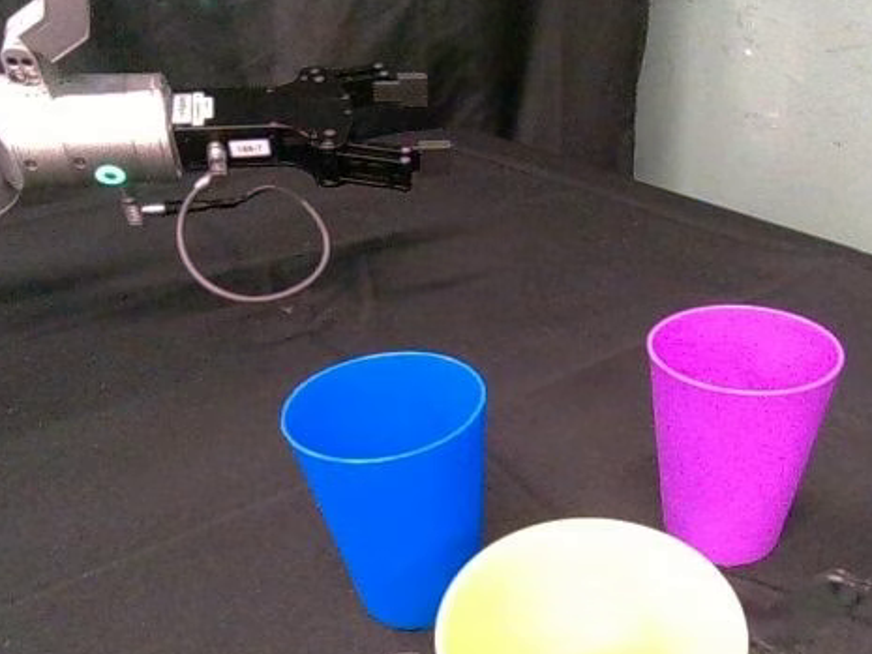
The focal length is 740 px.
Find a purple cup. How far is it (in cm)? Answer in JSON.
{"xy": [745, 375], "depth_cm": 28.6}
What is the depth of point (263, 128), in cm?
40.2
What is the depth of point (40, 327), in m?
0.488
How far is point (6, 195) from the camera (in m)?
0.398
